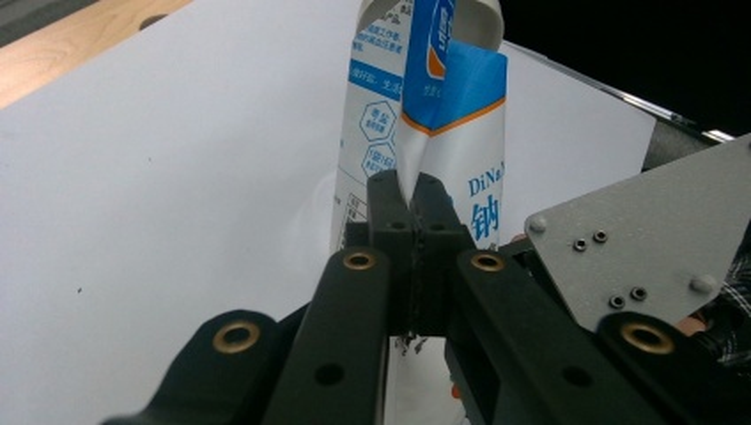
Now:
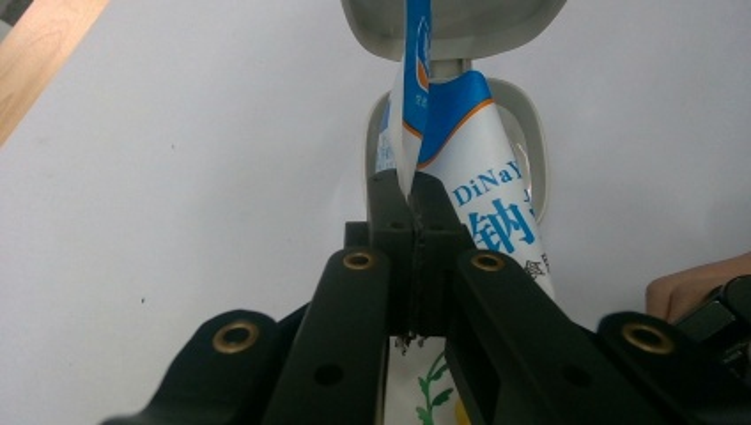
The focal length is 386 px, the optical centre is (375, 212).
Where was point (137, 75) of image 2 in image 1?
[128, 100]
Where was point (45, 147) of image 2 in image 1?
[9, 140]
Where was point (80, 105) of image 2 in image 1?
[62, 113]
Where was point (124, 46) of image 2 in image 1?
[122, 78]
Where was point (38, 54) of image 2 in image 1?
[24, 70]
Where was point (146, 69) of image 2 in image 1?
[138, 98]
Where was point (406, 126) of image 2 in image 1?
moved
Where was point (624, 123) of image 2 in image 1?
[520, 195]
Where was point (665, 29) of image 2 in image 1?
[542, 142]
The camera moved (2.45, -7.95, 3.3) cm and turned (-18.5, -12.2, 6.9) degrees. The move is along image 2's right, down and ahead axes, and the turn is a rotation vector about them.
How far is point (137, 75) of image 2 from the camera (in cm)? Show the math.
In image 1: (128, 100)
Lens distortion: small
Corrected for the turn = (128, 100) rotated by (18.5, 12.2, -6.9) degrees = (188, -3)
Disparity in y = -3 - 75 = -78 px
Pixels from centre = -3 - 212 = -215 px
Depth = (focal length · move down - pixels from centre · move ahead) / disparity = (386 · (-7.95) - (-215) · 3.3) / (-78) = (-3068.7 - (-709.5)) / (-78) = -2359.2 / (-78) = 30.2 cm
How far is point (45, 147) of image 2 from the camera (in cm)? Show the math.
In image 1: (9, 140)
Lens distortion: small
Corrected for the turn = (9, 140) rotated by (18.5, 12.2, -6.9) degrees = (104, 61)
Disparity in y = 61 - 147 = -86 px
Pixels from centre = 61 - 212 = -151 px
Depth = (focal length · move down - pixels from centre · move ahead) / disparity = (386 · (-7.95) - (-151) · 3.3) / (-86) = (-3068.7 - (-498.3)) / (-86) = -2570.4 / (-86) = 29.9 cm
